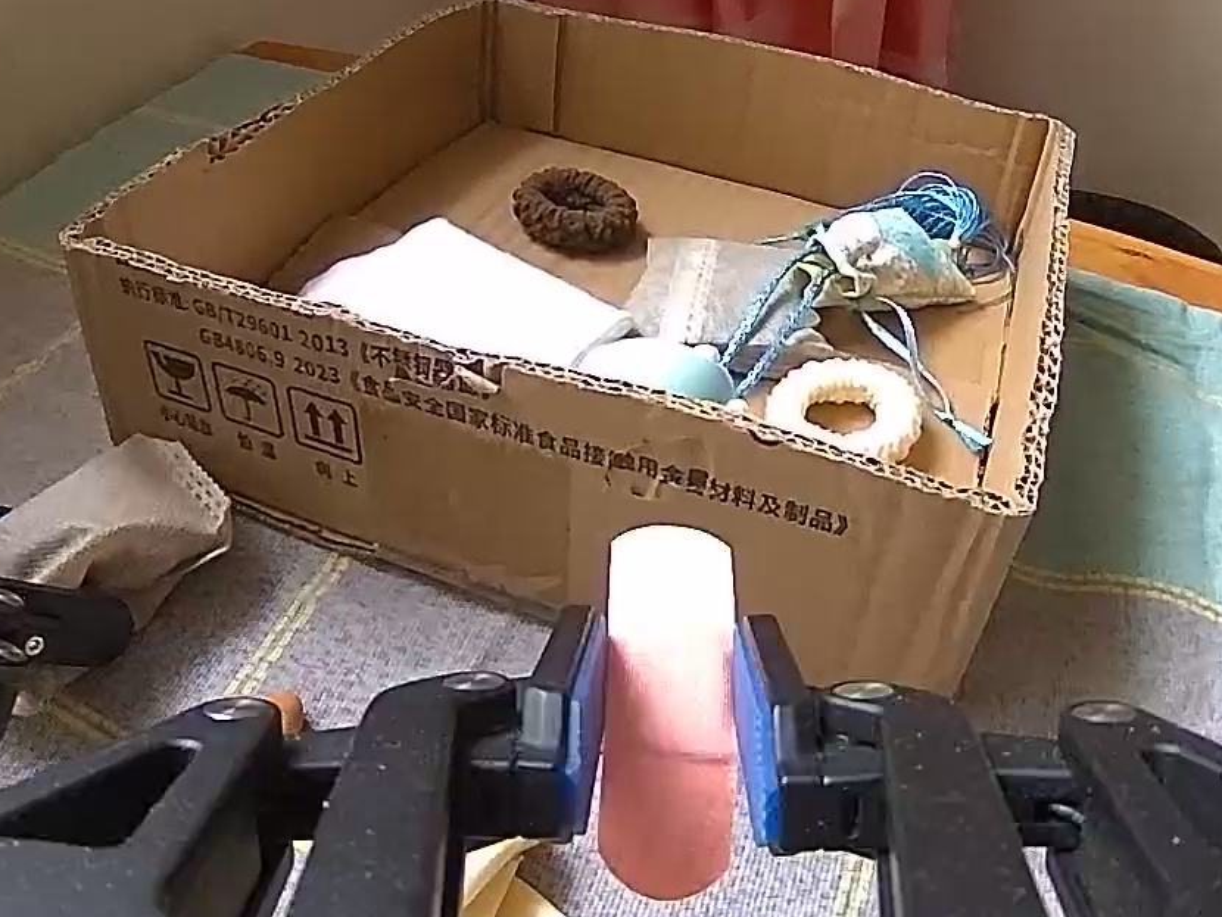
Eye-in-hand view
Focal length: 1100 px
Turned upside down by a half turn, would the image show the blue tasselled sachet located at [892, 252] in its left half? Answer in JSON. -> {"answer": "yes"}
If you read the photo like a line of Hebrew text, does the pouch located at [119, 517] come before or after the middle? Answer in JSON. -> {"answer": "after"}
Moving rightward in the image from the pouch located at [119, 517], is the gripper heading away from or toward the brown scrunchie located at [576, 211]? Answer in JSON. -> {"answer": "toward"}
